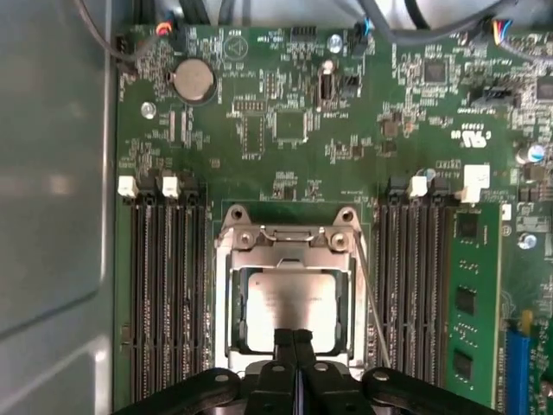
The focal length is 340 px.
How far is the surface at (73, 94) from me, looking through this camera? 14.2 centimeters.
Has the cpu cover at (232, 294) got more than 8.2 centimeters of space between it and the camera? Yes.
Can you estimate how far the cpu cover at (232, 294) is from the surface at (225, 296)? 0.4 centimeters.
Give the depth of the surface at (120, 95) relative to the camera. 17.5 centimeters.
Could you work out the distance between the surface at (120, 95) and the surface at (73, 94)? 3.5 centimeters.
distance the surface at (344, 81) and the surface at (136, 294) 15.0 centimeters.
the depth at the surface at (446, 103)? 17.4 centimeters.
